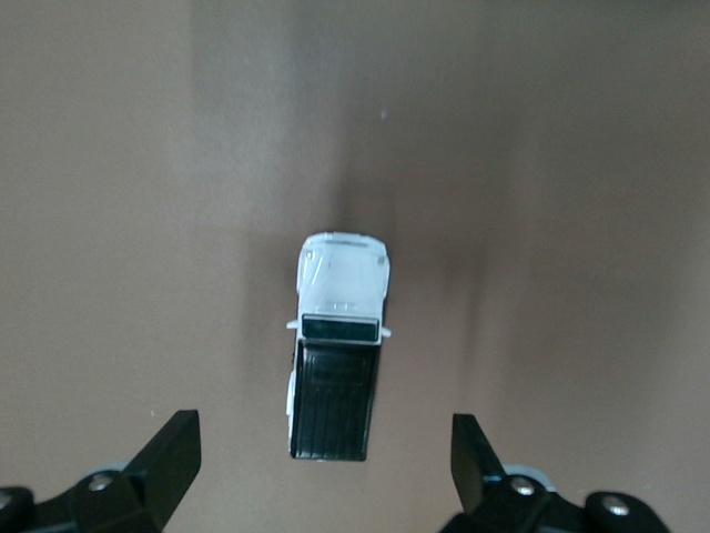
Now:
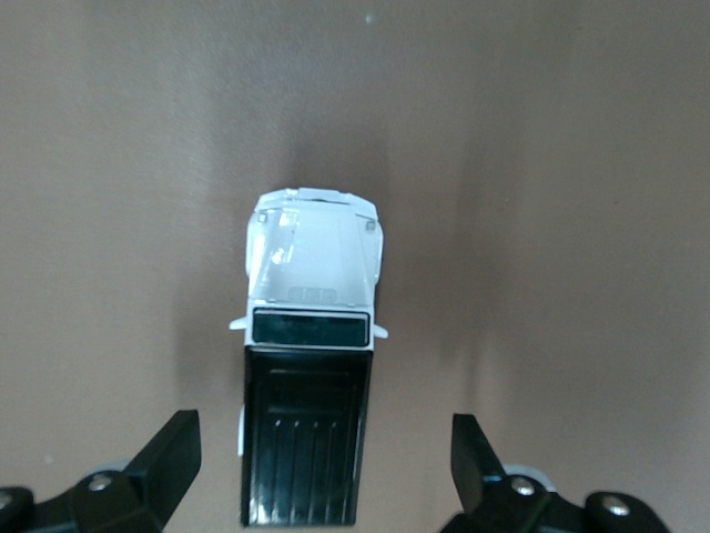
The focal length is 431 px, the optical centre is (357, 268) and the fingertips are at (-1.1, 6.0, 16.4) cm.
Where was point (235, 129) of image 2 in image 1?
[289, 189]
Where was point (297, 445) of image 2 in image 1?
[329, 406]
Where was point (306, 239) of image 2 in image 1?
[337, 269]
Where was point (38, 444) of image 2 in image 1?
[144, 403]
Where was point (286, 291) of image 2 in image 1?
[324, 304]
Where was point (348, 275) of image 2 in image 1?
[365, 294]
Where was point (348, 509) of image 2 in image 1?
[361, 449]
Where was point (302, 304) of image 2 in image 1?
[334, 313]
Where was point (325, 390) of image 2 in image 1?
[351, 369]
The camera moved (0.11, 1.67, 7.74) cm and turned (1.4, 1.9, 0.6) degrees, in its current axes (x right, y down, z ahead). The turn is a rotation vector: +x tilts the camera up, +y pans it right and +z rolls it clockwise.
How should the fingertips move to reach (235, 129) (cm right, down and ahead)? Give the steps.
In image 1: (289, 189)
Lens distortion: small
Corrected for the turn = (289, 189) rotated by (-1.4, -1.9, -0.6) degrees = (274, 200)
Disparity in y = 200 - 129 = 71 px
Pixels from centre = 200 - 268 = -68 px
Depth = (focal length × move down - pixels from centre × move ahead) / disparity = (431 × 1.67 - (-68) × 7.74) / 71 = (719.77 - (-526.32)) / 71 = 1246.09 / 71 = 17.6 cm
Right of the camera = (x - centre x) × depth / focal length = (235 - 357) × 17.6 / 431 = -5.0 cm
Down from the camera = (y - centre y) × depth / focal length = (129 - 268) × 17.6 / 431 = -5.7 cm
Offset = (right, down, depth) - fingertips = (-5.0, -5.7, 17.6) - (-1.1, 6.0, 16.4) = (-3.9, -11.7, 1.2) cm
Is that point where the fingertips would close? no
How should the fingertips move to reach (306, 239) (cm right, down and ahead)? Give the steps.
In image 1: (337, 269)
Lens distortion: small
Corrected for the turn = (337, 269) rotated by (-1.4, -1.9, -0.6) degrees = (323, 280)
Disparity in y = 280 - 239 = 41 px
Pixels from centre = 280 - 268 = 12 px
Depth = (focal length × move down - pixels from centre × move ahead) / disparity = (431 × 1.67 - 12 × 7.74) / 41 = (719.77 - 92.88) / 41 = 626.89 / 41 = 15.3 cm
Right of the camera = (x - centre x) × depth / focal length = (306 - 357) × 15.3 / 431 = -1.8 cm
Down from the camera = (y - centre y) × depth / focal length = (239 - 268) × 15.3 / 431 = -1.0 cm
Offset = (right, down, depth) - fingertips = (-1.8, -1.0, 15.3) - (-1.1, 6.0, 16.4) = (-0.7, -7.0, -1.1) cm
Is that point where the fingertips would close? no
